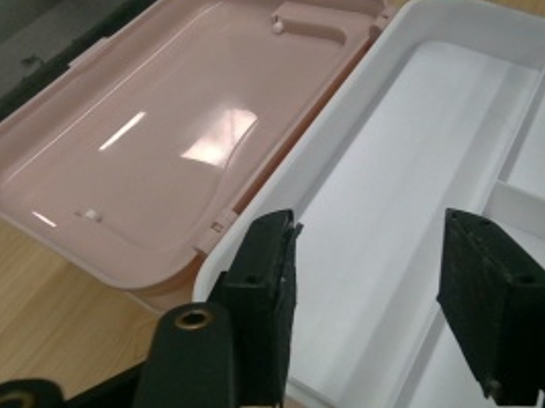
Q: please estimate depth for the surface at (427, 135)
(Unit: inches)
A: 8.5 in.
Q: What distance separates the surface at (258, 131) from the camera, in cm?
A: 25.3 cm.
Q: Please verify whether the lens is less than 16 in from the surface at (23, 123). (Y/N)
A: Y.
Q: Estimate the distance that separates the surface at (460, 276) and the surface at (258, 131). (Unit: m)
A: 0.181 m.
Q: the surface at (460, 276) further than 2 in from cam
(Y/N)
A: Y.
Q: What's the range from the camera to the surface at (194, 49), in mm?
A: 304 mm.
